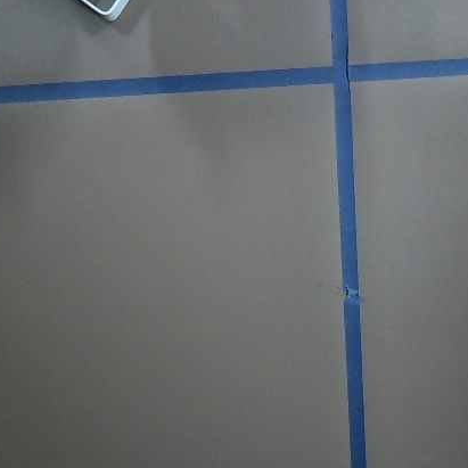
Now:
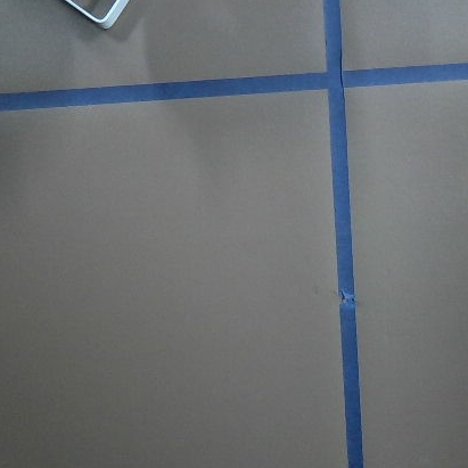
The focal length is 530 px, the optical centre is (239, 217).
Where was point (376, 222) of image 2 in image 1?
[381, 218]
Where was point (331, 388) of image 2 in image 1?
[335, 384]
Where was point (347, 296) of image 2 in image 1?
[352, 292]
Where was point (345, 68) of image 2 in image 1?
[351, 63]
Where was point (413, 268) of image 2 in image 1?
[418, 264]
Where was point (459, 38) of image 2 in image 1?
[466, 32]
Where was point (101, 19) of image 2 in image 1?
[106, 11]
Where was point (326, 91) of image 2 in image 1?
[332, 85]
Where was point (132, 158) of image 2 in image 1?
[136, 152]
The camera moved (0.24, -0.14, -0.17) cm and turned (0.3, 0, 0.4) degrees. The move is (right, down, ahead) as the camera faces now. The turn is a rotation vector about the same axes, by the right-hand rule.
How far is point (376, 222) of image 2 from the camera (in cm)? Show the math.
In image 1: (381, 218)
Lens distortion: small
Without the rotation = (381, 218) rotated by (-0.3, 0, -0.4) degrees = (381, 220)
Disparity in x = 381 − 376 = 5 px, too small to triangulate
Estimated depth ≈ 32.3 cm
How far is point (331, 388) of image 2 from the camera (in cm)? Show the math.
In image 1: (335, 384)
Lens distortion: small
Without the rotation = (335, 384) rotated by (-0.3, 0, -0.4) degrees = (336, 386)
Disparity in x = 336 − 331 = 5 px, too small to triangulate
Estimated depth ≈ 33.3 cm
